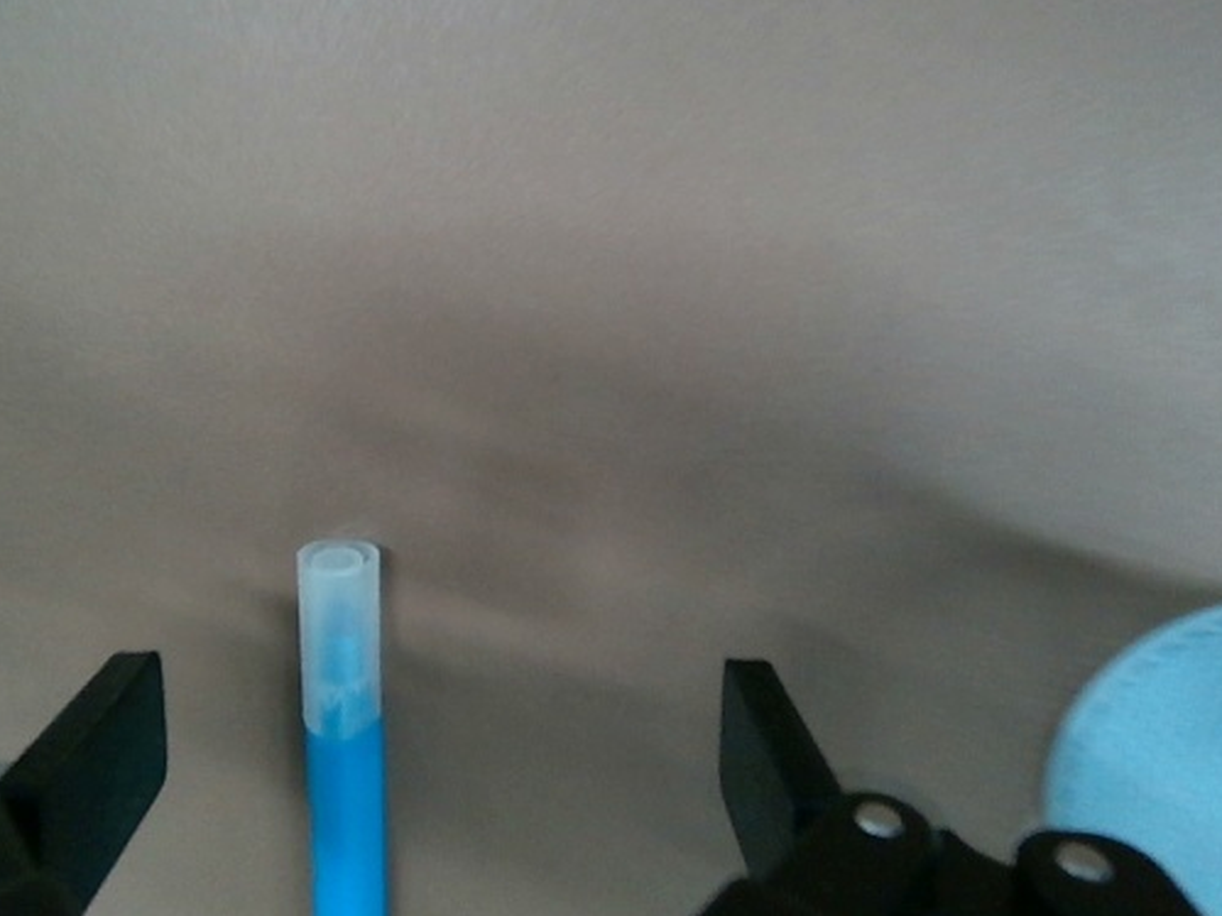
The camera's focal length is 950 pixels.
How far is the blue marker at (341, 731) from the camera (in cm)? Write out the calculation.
Physical size ≈ 1.5 cm
Endpoints: (307, 732), (383, 730)
Apparent size = √((383 - 307)² + (732 - 730)²) = 76 px
Distance from the camera = focal length · physical size / apparent size = 950 · 1.5 / 76 = 18.8 cm
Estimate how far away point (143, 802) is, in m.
0.142
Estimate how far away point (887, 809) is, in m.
0.104
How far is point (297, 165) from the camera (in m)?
0.170
